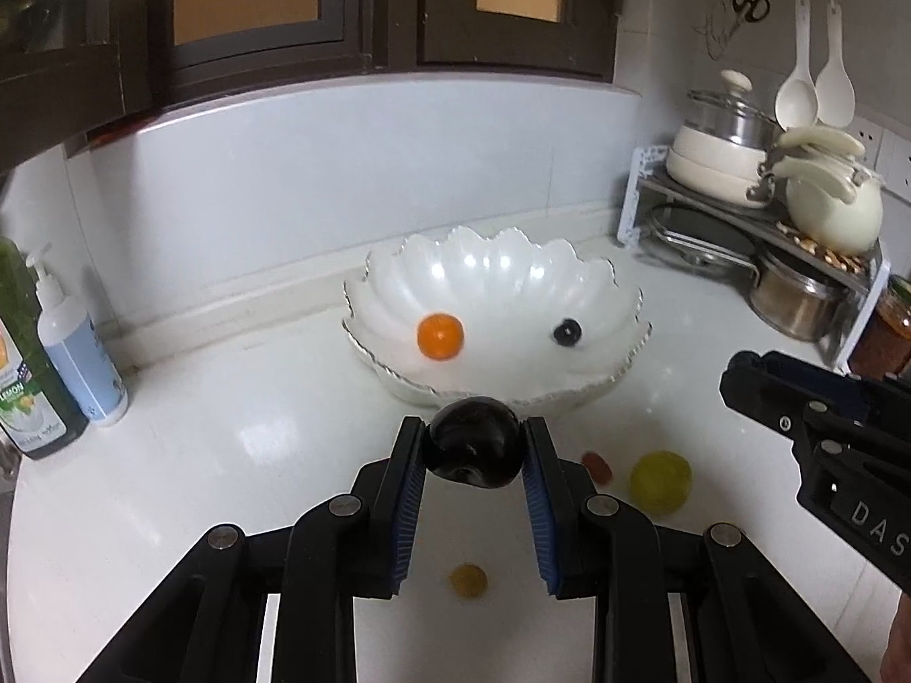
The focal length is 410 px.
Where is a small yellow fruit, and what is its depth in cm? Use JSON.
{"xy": [662, 480], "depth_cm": 24.9}
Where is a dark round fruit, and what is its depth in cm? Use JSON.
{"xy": [475, 444], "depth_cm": 10.8}
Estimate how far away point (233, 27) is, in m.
0.35
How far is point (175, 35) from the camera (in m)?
0.32
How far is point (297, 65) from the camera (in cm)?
41.6
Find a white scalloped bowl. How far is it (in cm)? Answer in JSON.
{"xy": [509, 289], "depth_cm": 48.2}
